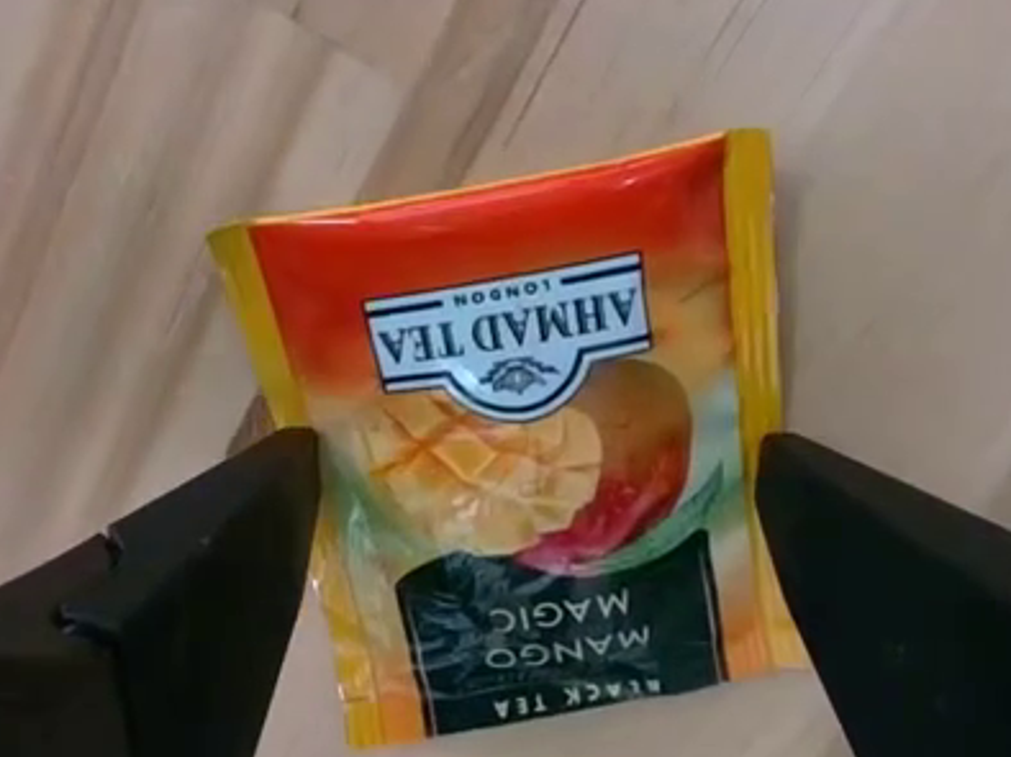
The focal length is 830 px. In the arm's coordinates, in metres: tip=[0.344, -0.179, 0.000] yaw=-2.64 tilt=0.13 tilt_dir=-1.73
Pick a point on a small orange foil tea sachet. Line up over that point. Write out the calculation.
Small orange foil tea sachet: at (509, 332)
Going straight down, the gripper lands at: (555, 474)
Offset right in the picture: about -0.007 m
Offset up in the picture: about 0.022 m
Picture right, in the arm's axes = (cos(yaw), sin(yaw)) = (cos(-2.64), sin(-2.64)) = (-0.877, -0.481)
Picture up, in the arm's axes = (-sin(yaw), cos(yaw)) = (0.481, -0.877)
Move = offset right * picture right + offset up * picture up = -0.007 * (-0.877, -0.481) + 0.022 * (0.481, -0.877) = (0.017, -0.016) m
Goal = tip + move = (0.344, -0.179) + (0.017, -0.016) = (0.361, -0.195) m
Distance to move = sqrt(0.017^2 + (-0.016)^2) = 0.023 m
Already lined up (within 0.02 m)? 0.023 >= 0.02, so no
